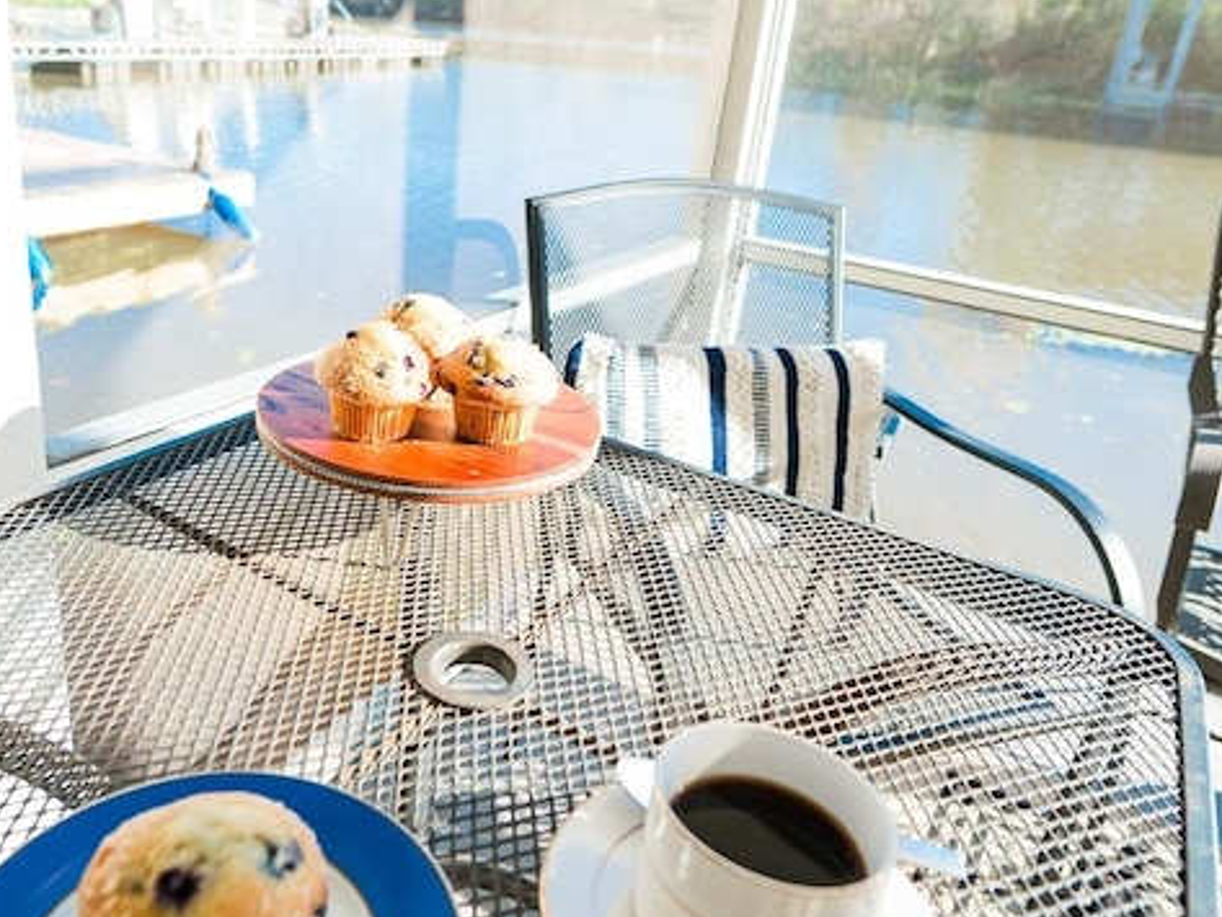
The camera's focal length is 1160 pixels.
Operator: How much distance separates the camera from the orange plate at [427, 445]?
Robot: It's 782 millimeters away.
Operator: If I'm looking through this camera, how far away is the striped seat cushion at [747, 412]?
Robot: About 1111 millimeters from the camera.
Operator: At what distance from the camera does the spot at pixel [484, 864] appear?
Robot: The depth is 520 millimeters.
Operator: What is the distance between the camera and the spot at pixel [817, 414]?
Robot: Maybe 1119 millimeters.
